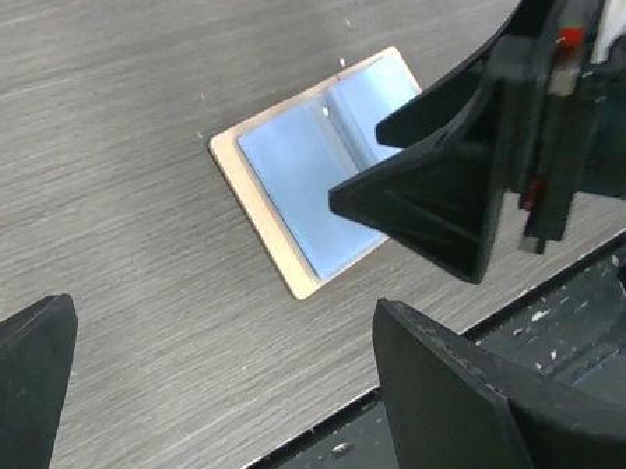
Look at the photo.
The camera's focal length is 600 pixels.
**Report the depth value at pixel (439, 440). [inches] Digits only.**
4.3

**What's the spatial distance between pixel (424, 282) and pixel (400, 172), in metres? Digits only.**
0.151

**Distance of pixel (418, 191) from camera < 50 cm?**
Yes.

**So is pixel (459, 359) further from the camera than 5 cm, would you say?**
Yes.

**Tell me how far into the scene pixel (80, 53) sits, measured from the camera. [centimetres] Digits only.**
30.6

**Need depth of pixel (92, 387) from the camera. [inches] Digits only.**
11.1

